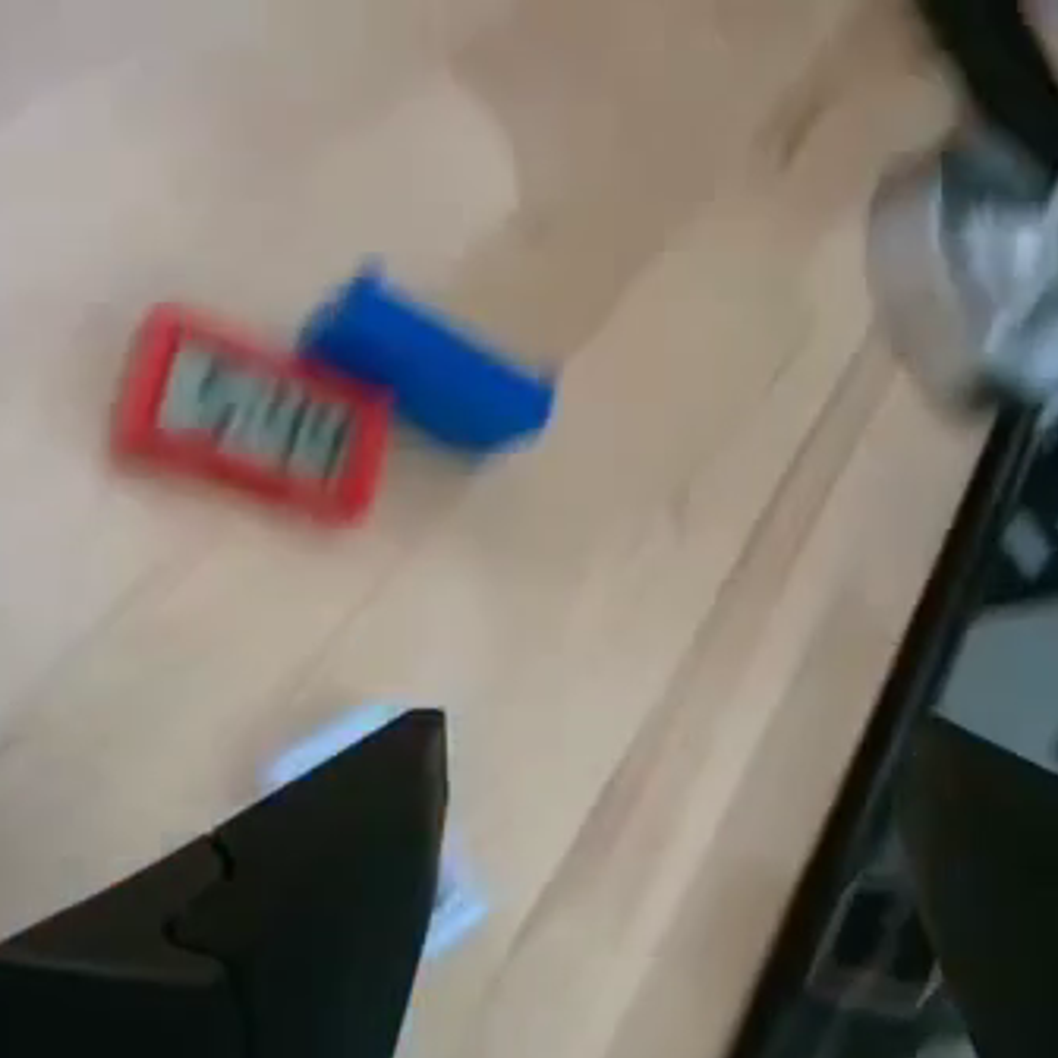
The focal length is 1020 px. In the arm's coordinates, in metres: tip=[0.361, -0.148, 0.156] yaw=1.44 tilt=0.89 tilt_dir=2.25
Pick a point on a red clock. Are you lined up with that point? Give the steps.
Red clock: pixel (237, 414)
Where the gripper would land if it went straight down: (147, 796)
Offset right in the picture ≈ 0.006 m
Offset up in the picture ≈ 0.091 m
Picture right, in the arm's axes = (cos(yaw), sin(yaw)) = (cos(1.44), sin(1.44)) = (0.130, 0.991)
Picture up, in the arm's axes = (-sin(yaw), cos(yaw)) = (-0.991, 0.130)
Move = offset right * picture right + offset up * picture up = 0.006 * (0.130, 0.991) + 0.091 * (-0.991, 0.130) = (-0.089, 0.018) m
Target = tip + move = (0.361, -0.148) + (-0.089, 0.018) = (0.272, -0.130) m
Length of the move = sqrt((-0.089)^2 + 0.018^2) = 0.091 m
Lined up (within 0.02 m)? 0.091 >= 0.02, so no
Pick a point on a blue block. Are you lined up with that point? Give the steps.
Blue block: pixel (477, 398)
Where the gripper would land if it went straight down: (147, 796)
Offset right in the picture ≈ 0.063 m
Offset up in the picture ≈ 0.104 m
Picture right, in the arm's axes = (cos(yaw), sin(yaw)) = (cos(1.44), sin(1.44)) = (0.130, 0.991)
Picture up, in the arm's axes = (-sin(yaw), cos(yaw)) = (-0.991, 0.130)
Move = offset right * picture right + offset up * picture up = 0.063 * (0.130, 0.991) + 0.104 * (-0.991, 0.130) = (-0.095, 0.076) m
Target = tip + move = (0.361, -0.148) + (-0.095, 0.076) = (0.266, -0.072) m
Length of the move = sqrt((-0.095)^2 + 0.076^2) = 0.122 m
Lined up (within 0.02 m)? 0.122 >= 0.02, so no
